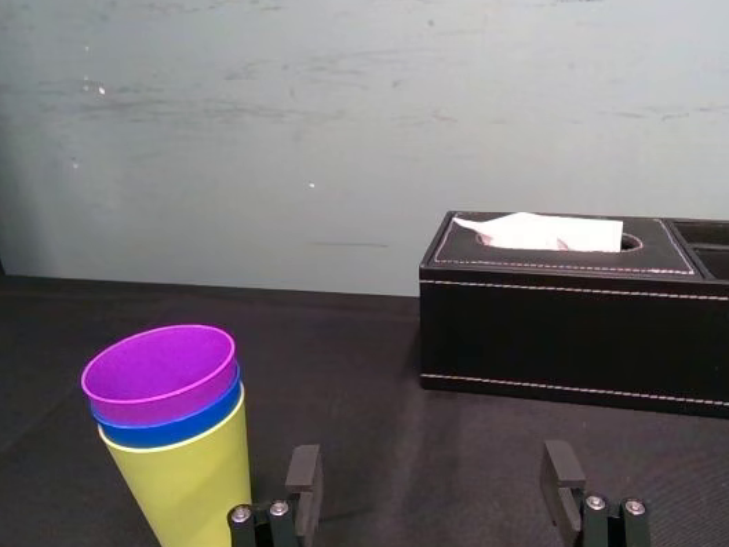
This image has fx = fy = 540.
Q1. Determine whether the spot at pixel (44, 135) is positioned at a distance of less than 200 centimeters from the camera. True or false?
A1. true

Q2. Where along the depth axis is the spot at pixel (31, 430), counting from the camera? Roughly is fine.
A2. 38 centimeters

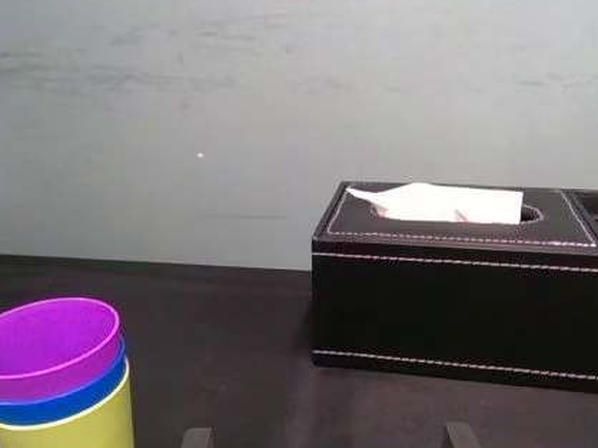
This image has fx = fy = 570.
Q3. Determine whether the spot at pixel (428, 302) is positioned at a distance of less than 60 centimeters from the camera. True or false?
A3. true

Q4. Where along the depth axis is the spot at pixel (451, 368), counting from the camera? Roughly is fine.
A4. 36 centimeters

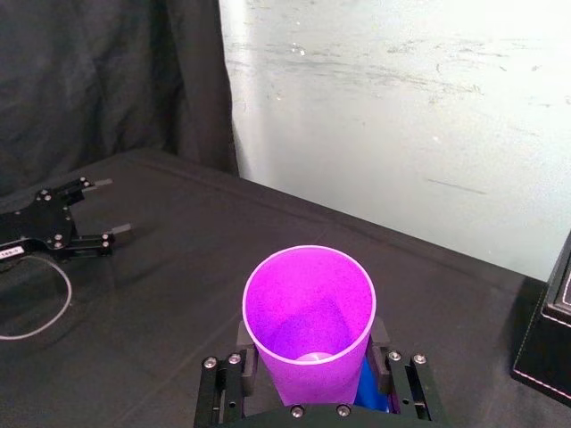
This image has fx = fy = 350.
Q5. Determine whether the spot at pixel (27, 40) is positioned at a distance of less than 34 centimeters from the camera. True or false?
A5. false

Q6. Where along the depth axis is the spot at pixel (257, 159), counting from the camera? Roughly is fine.
A6. 105 centimeters

